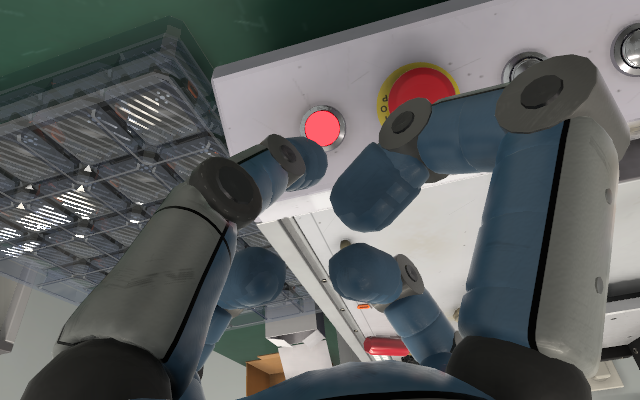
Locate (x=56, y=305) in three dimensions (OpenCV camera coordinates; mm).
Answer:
(-847, 339, 1290)

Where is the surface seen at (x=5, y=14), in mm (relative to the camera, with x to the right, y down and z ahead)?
(-194, -114, 247)

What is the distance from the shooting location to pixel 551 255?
0.156ft

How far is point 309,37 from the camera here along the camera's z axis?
0.919 ft

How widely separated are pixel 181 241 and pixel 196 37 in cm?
24.9

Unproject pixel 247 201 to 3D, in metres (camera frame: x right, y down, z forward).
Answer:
(-0.014, 0.000, 0.078)

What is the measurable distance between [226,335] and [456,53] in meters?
0.75

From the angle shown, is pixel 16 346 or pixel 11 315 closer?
pixel 11 315

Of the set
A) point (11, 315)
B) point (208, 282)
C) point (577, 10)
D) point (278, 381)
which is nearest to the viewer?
point (208, 282)

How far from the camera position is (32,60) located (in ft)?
0.90

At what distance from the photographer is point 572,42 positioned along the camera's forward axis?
178mm

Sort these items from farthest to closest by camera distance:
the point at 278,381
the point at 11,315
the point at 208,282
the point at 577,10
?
1. the point at 278,381
2. the point at 11,315
3. the point at 577,10
4. the point at 208,282

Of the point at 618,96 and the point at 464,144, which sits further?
the point at 618,96

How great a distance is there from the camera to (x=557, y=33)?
0.585 feet

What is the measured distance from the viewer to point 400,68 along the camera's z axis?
188 millimetres

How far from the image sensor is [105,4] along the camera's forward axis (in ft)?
0.81

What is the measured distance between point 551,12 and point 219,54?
0.20 metres

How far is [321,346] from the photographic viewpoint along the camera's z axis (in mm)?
699

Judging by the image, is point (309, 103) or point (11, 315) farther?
point (11, 315)

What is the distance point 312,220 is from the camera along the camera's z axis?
0.22 m

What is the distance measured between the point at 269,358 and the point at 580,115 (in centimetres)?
101.4

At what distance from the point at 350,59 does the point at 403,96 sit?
0.04m

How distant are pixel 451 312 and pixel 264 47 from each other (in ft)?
0.95
